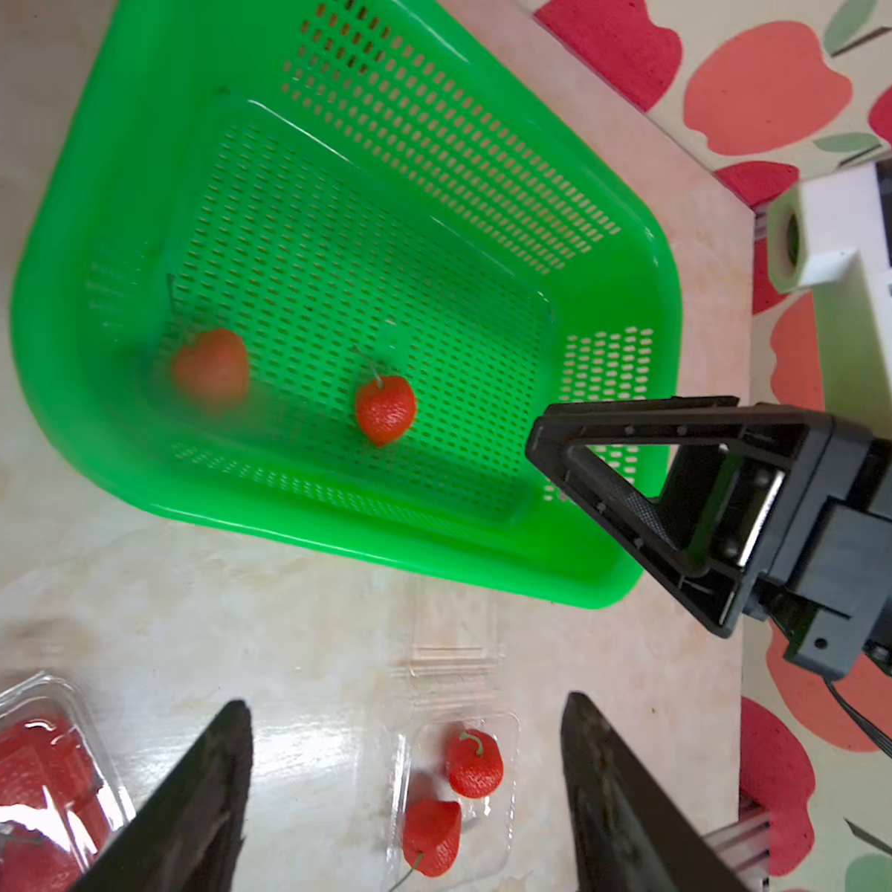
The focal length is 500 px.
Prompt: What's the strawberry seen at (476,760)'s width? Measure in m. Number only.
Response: 0.039

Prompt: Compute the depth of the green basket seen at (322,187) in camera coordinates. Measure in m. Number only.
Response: 0.319

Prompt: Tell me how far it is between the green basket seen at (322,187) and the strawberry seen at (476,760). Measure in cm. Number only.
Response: 36.8

